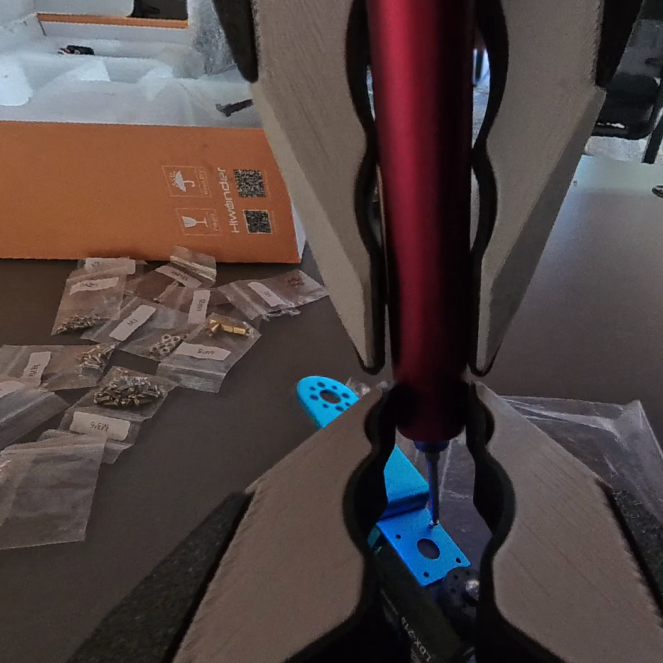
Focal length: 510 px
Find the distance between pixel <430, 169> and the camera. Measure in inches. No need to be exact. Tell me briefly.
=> Close to 4 inches.
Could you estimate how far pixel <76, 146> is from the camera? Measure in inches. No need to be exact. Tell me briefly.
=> Approximately 14 inches.
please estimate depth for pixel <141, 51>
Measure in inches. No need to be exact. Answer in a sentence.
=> Its depth is about 24 inches.
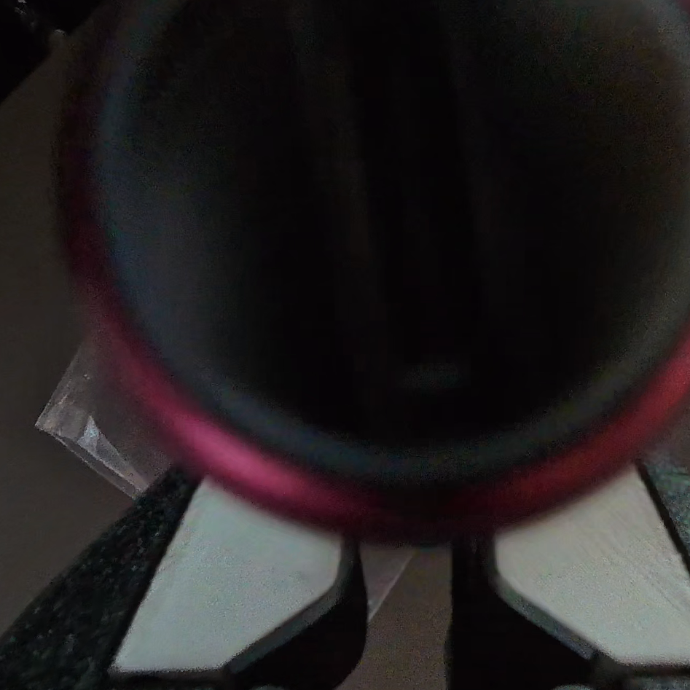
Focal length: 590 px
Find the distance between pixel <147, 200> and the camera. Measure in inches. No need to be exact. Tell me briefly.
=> Close to 2 inches.
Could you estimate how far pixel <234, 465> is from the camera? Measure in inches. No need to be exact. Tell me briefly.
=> Approximately 2 inches.
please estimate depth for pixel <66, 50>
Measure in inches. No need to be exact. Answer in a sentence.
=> Its depth is about 11 inches.
